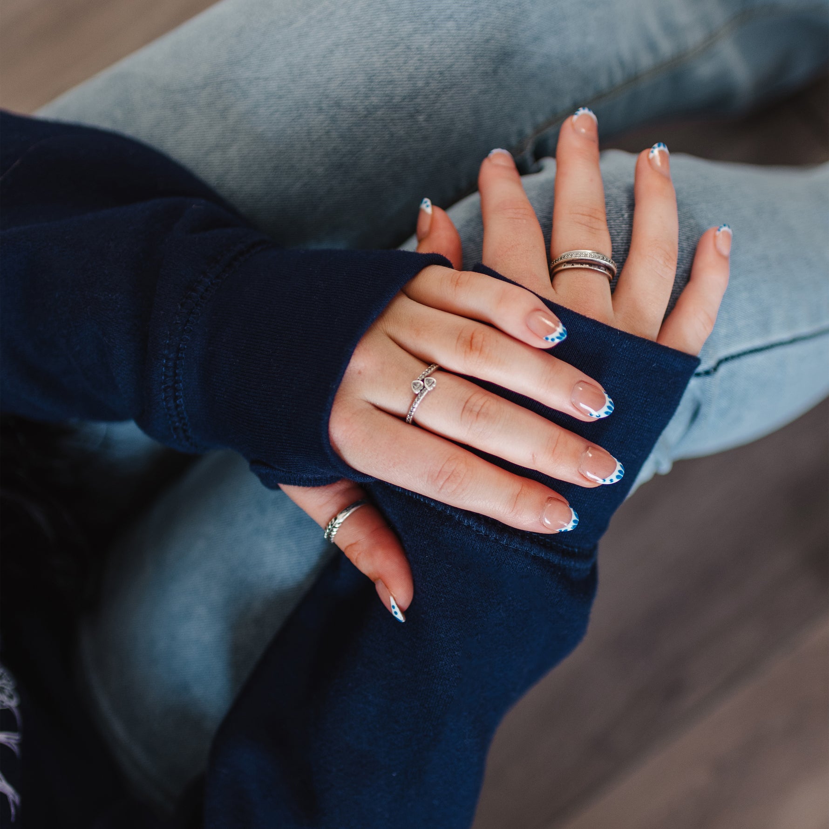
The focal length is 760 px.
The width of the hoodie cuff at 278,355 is 8.0 cm.
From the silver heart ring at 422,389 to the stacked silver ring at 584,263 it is 7.0 cm.
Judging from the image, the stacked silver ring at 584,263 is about 2.1 cm long.
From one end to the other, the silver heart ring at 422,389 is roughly 2.0 cm.
